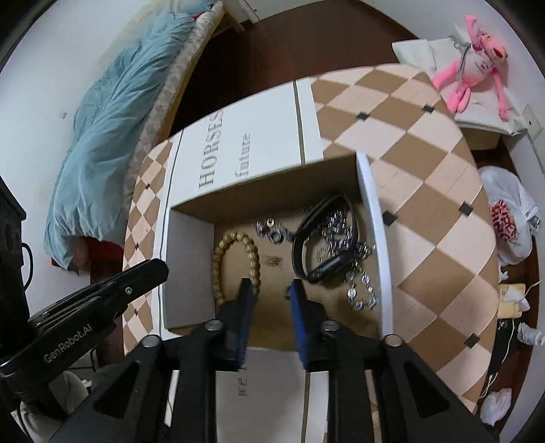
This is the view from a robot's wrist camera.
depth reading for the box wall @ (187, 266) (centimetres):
20.0
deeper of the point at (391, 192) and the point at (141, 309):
point at (141, 309)
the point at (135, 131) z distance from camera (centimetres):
44.7
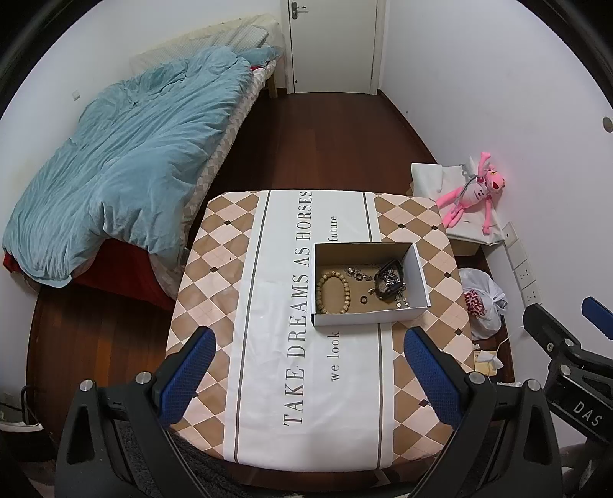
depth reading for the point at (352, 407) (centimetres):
31.2
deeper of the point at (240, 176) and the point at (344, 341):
point at (240, 176)
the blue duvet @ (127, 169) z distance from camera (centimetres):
39.6
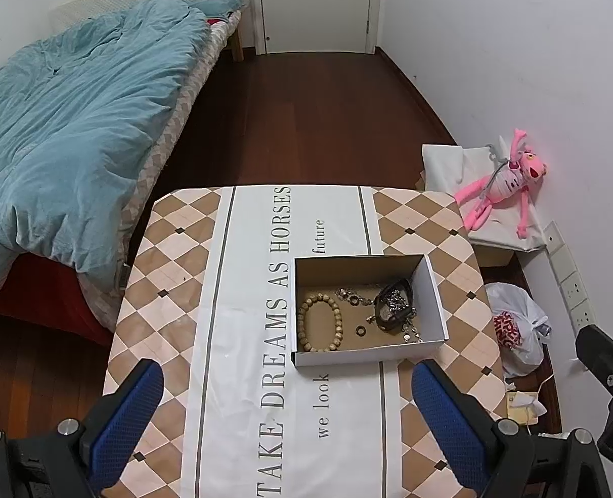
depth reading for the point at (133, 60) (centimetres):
70.8
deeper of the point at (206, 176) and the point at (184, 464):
point at (206, 176)
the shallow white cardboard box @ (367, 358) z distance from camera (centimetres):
35.4
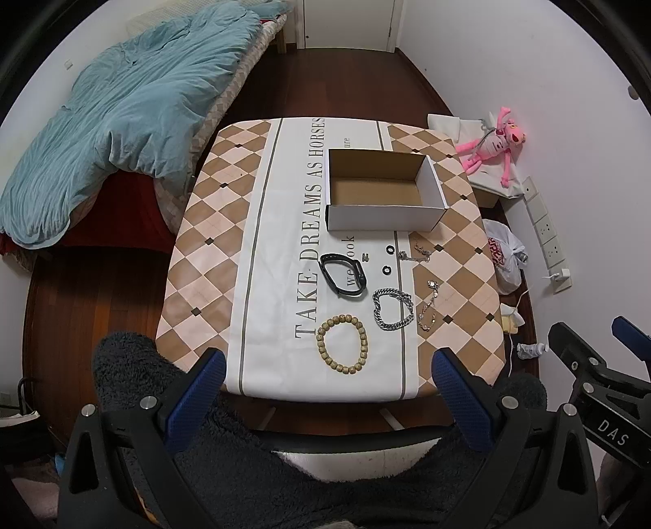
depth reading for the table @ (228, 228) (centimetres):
39.6
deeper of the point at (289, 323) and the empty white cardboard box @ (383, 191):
empty white cardboard box @ (383, 191)
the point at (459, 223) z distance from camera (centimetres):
41.1
